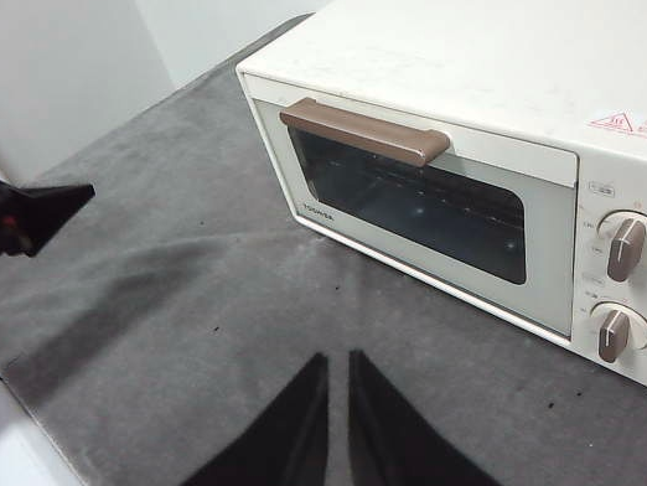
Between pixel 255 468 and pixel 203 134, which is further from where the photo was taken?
pixel 203 134

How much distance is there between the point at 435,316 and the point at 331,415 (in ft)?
0.40

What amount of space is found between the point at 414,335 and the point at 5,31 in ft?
4.32

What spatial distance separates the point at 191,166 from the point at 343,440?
465 mm

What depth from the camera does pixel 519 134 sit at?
12.08 inches

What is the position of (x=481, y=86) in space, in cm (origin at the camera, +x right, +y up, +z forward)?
(9.8, 9.8, 34.6)

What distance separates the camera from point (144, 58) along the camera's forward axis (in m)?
1.55

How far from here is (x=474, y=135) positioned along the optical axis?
33.0 cm

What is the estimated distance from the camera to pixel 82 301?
608 millimetres

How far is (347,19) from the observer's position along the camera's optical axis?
47.1cm

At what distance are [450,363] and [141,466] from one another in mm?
256

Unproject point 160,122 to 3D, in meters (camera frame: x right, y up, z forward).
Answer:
(-0.254, 0.189, 0.879)

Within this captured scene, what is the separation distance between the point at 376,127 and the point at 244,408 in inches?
9.90

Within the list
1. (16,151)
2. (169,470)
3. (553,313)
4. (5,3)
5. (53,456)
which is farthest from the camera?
(16,151)

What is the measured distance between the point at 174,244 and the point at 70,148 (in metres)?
1.06

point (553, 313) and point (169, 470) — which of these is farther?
point (169, 470)

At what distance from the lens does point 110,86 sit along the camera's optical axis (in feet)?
5.02

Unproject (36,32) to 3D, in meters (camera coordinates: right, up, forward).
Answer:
(-0.692, 0.508, 1.366)

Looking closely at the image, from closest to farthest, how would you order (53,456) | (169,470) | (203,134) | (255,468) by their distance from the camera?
1. (255,468)
2. (169,470)
3. (53,456)
4. (203,134)

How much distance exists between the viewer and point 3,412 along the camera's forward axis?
0.52 m

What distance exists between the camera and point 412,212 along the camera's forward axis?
0.45 m

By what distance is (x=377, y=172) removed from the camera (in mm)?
463

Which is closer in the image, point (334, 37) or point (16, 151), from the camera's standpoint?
point (334, 37)
